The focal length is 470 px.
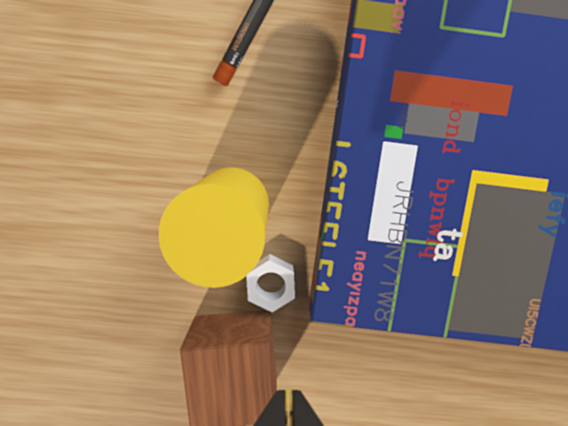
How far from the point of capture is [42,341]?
27.7 centimetres

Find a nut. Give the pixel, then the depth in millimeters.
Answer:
(273,297), 264 millimeters

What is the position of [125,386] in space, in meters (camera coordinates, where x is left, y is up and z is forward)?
(0.095, -0.104, 0.282)

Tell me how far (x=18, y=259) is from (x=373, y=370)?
21.6cm

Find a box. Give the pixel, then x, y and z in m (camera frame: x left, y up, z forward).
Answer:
(449,174), at (-0.083, 0.019, 0.236)

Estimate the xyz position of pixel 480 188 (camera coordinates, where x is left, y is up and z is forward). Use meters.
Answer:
(-0.099, 0.012, 0.238)

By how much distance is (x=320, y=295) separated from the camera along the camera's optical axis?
0.25 meters

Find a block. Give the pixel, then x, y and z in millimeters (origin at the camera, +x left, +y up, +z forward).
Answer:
[228,367], at (27, -77, 233)

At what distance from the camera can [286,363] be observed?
0.922ft

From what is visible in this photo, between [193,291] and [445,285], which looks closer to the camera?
[445,285]

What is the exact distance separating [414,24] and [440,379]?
0.20m

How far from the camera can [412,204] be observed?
23.9 centimetres

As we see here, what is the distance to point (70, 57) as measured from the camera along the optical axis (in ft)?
0.82

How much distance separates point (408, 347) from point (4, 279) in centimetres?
23.8

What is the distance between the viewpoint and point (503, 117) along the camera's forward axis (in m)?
0.23

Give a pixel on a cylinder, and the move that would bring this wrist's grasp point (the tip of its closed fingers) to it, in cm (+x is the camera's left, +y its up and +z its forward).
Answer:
[216, 228], offset (2.8, 5.4, 2.9)

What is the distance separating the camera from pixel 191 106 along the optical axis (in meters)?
0.26

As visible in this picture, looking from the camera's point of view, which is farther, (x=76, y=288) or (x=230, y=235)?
(x=76, y=288)

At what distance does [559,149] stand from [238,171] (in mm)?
161

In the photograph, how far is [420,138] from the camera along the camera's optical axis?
233 mm

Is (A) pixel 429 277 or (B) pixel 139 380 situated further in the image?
(B) pixel 139 380
